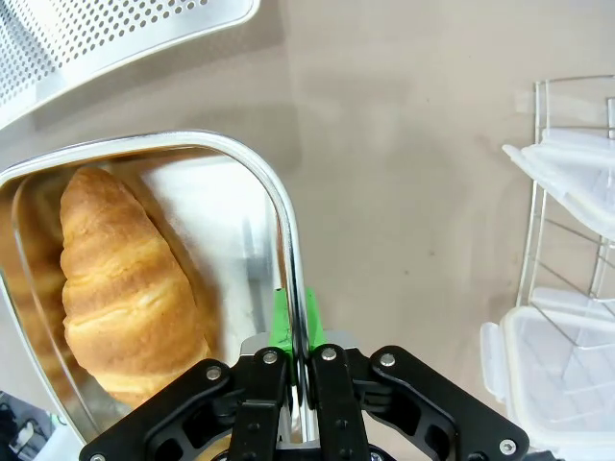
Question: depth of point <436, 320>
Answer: about 29.5 cm

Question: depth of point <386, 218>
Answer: about 27.5 cm

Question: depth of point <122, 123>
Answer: about 27.7 cm

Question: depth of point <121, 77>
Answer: about 26.4 cm

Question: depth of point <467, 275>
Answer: about 27.9 cm

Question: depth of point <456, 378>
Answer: about 31.1 cm

